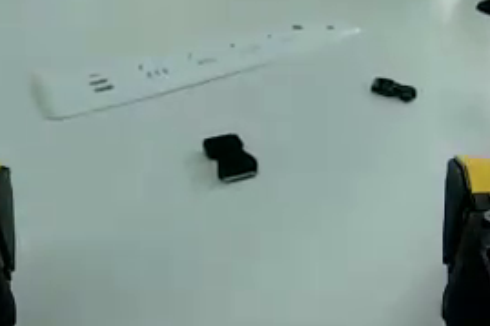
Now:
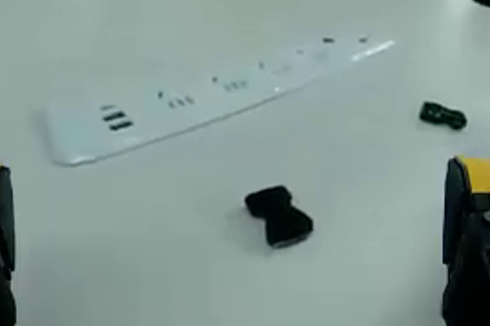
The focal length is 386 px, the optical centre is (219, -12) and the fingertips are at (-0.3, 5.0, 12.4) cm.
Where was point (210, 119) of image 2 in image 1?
[180, 86]
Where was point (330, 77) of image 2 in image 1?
[295, 56]
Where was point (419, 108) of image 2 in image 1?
[372, 82]
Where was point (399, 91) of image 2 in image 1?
[357, 70]
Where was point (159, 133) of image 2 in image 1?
[135, 96]
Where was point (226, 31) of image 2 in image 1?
[205, 19]
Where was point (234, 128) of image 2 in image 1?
[200, 94]
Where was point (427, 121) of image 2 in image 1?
[379, 93]
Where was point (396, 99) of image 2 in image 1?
[352, 75]
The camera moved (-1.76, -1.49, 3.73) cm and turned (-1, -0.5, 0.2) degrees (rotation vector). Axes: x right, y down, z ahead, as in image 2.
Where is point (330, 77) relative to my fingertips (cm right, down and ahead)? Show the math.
In image 1: (295, 56)
Lens distortion: too large to triangulate
Depth by eye ~ 27.2 cm
Right of the camera ~ 8.2 cm
Down from the camera ~ 6.6 cm
Offset = (right, down, depth) - fingertips = (8.2, 6.6, 27.2) - (-0.3, 5.0, 12.4) = (8.5, 1.6, 14.8) cm
Between the fingers? no
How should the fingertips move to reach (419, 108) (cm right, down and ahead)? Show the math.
In image 1: (372, 82)
Lens distortion: too large to triangulate
Depth by eye ~ 22.7 cm
Right of the camera ~ 13.6 cm
Down from the camera ~ 8.1 cm
Offset = (right, down, depth) - fingertips = (13.6, 8.1, 22.7) - (-0.3, 5.0, 12.4) = (13.9, 3.1, 10.3) cm
Between the fingers? no
